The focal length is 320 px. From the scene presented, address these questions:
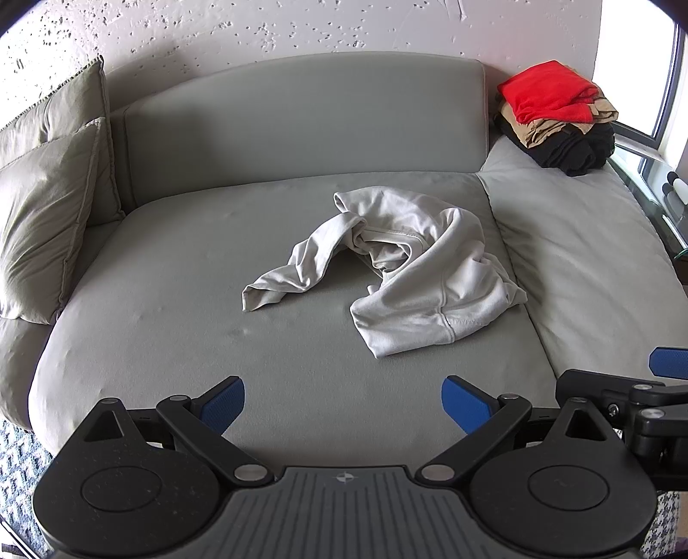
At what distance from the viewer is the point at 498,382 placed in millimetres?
304

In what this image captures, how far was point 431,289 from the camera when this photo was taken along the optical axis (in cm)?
36.0

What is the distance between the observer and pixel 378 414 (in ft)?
0.970

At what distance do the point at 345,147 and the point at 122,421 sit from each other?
0.642 m

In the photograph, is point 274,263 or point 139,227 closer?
point 274,263

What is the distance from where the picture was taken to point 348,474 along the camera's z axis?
60 millimetres

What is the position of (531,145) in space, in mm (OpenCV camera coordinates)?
(350, -299, 495)

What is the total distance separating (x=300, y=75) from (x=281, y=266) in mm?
430

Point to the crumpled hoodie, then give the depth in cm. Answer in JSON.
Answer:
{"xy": [404, 266], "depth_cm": 37.2}

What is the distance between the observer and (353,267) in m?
0.447

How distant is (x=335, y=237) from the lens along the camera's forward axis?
0.401 metres

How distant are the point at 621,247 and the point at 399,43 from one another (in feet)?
2.034

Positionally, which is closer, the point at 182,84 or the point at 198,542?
the point at 198,542

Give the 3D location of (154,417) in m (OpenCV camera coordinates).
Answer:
(-0.061, 0.036, 0.082)

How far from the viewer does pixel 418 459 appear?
10.20 inches

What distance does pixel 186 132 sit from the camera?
1.961 ft

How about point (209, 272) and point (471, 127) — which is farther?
point (471, 127)

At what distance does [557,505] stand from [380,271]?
15.66 inches
